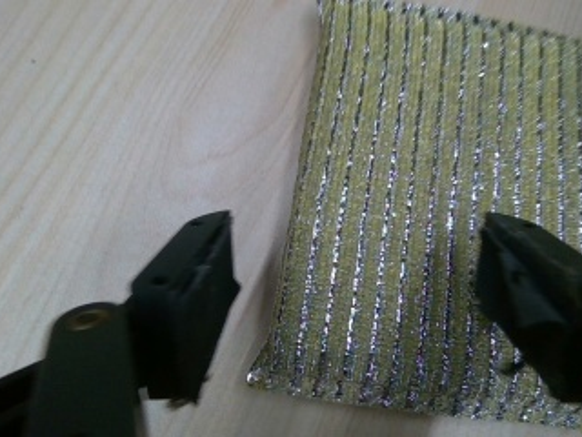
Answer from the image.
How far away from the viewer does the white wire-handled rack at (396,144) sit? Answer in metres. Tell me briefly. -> The camera can't see the white wire-handled rack from here.
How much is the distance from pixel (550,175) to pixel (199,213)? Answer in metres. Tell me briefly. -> I'd say 0.117 metres.
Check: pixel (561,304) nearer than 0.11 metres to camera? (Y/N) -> Y
